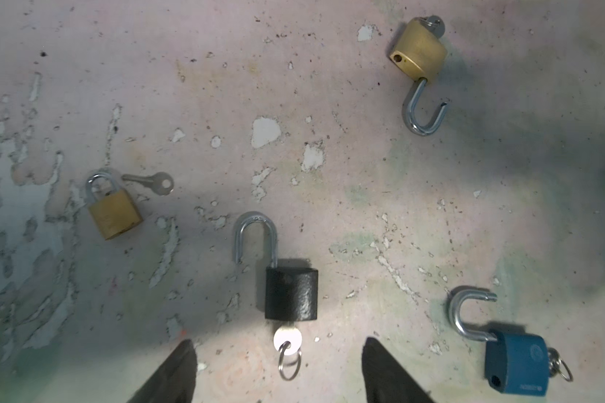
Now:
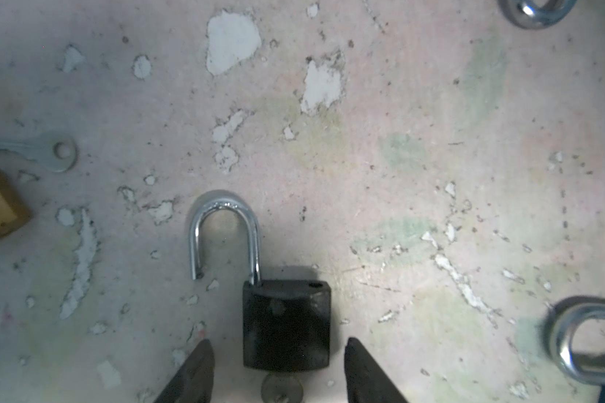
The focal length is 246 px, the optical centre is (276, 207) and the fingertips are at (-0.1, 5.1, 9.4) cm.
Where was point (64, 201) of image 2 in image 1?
[162, 213]
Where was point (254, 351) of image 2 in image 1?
[272, 308]
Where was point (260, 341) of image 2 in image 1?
[277, 301]
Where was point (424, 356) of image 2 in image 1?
[375, 322]
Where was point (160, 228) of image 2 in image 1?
[217, 232]
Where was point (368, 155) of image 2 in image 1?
[338, 195]
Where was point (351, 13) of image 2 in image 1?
[328, 122]
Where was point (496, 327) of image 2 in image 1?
[417, 304]
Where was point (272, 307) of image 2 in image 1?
[285, 279]
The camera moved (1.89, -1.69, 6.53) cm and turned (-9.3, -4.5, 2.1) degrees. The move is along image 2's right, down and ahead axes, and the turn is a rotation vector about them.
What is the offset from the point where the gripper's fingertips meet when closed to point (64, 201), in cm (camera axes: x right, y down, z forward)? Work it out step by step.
In image 1: (162, 213)
Lens distortion: small
With the camera's turn undone = (162, 213) rotated by (9.3, 4.5, -2.1) degrees = (184, 177)
Disparity in x = 184 − 64 = 120 px
Pixels from centre = 184 − 276 = -92 px
Depth = (focal length × move right − pixels from centre × move ahead) / disparity = (246 × 1.89 − (-92) × 6.53) / 120 = (464.94 − (-600.76)) / 120 = 1065.7 / 120 = 8.9 cm
Right of the camera = (x − centre x) × depth / focal length = (64 − 276) × 8.9 / 246 = -7.7 cm
Down from the camera = (y − centre y) × depth / focal length = (201 − 207) × 8.9 / 246 = -0.2 cm
From the fingertips = (right, down, depth) − fingertips = (-7.7, -0.2, 8.9) − (-0.1, 5.1, 9.4) = (-7.6, -5.3, -0.5) cm
Would closing now pinch that exact spot? no
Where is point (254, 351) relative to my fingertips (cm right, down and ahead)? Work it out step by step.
In image 1: (272, 308)
Lens distortion: small
With the camera's turn undone = (272, 308) rotated by (9.3, 4.5, -2.1) degrees = (294, 264)
Disparity in y = 264 − 351 = -87 px
Pixels from centre = 264 − 207 = 57 px
Depth = (focal length × move down − pixels from centre × move ahead) / disparity = (246 × (-1.69) − 57 × 6.53) / (-87) = (-415.74 − 372.21) / (-87) = -787.95 / (-87) = 9.1 cm
Right of the camera ≈ -0.8 cm
Down from the camera ≈ 4.9 cm
From the fingertips = (right, down, depth) − fingertips = (-0.8, 4.9, 9.1) − (-0.1, 5.1, 9.4) = (-0.7, -0.2, -0.3) cm
Would closing now pinch that exact spot? yes
